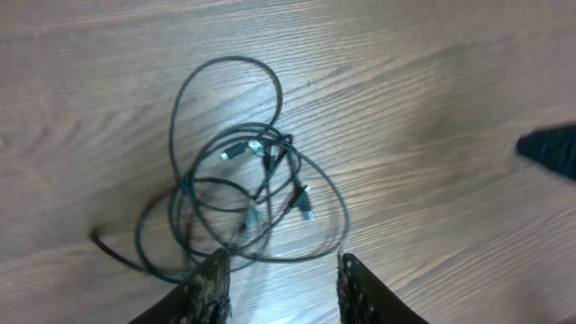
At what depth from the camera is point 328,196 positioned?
1.199ft

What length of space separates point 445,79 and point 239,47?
0.276 metres

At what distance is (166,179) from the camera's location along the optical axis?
31.9 cm

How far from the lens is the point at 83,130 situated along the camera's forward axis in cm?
29.8

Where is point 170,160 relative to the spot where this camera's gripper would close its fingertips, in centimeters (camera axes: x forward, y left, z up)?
(22.4, 12.8, 3.6)

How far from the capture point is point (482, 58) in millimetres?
407

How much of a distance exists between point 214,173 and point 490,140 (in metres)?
0.387

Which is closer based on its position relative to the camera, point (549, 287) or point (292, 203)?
point (292, 203)

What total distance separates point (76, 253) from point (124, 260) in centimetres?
4.7

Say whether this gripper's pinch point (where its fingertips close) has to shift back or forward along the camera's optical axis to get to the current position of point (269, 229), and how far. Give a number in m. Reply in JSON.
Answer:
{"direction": "forward", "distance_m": 0.255}

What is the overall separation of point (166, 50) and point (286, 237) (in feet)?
0.821

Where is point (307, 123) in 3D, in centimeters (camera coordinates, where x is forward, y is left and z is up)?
(35.3, -2.2, 4.7)

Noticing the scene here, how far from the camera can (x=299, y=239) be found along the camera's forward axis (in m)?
0.360

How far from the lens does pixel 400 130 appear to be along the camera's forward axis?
1.257ft

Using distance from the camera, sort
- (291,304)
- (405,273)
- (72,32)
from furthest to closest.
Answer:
(405,273) > (291,304) > (72,32)

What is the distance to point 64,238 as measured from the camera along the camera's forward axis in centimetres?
29.9

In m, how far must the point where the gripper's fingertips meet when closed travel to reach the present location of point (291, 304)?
0.303

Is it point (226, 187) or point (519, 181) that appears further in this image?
point (519, 181)

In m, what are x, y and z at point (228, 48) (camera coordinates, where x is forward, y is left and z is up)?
(0.326, 0.068, 0.128)

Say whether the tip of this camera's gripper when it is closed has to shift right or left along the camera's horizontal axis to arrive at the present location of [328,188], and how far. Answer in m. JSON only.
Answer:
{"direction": "right", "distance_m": 0.050}

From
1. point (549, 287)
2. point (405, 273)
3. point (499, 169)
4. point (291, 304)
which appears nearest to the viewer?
point (291, 304)

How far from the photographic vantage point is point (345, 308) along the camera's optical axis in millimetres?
86

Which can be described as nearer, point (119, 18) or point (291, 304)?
point (119, 18)

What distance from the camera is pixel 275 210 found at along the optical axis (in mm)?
350

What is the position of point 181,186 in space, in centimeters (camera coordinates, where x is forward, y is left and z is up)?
(32.3, 11.9, -2.7)

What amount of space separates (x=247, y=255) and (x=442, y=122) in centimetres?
31.0

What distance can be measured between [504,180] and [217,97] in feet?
1.392
